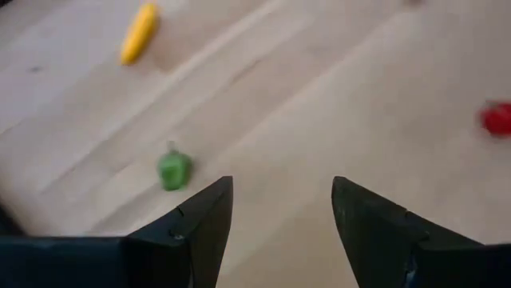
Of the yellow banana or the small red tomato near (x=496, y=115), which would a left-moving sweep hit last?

the yellow banana

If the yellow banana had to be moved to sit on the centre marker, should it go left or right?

right

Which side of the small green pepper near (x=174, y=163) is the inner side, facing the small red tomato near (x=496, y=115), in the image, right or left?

right

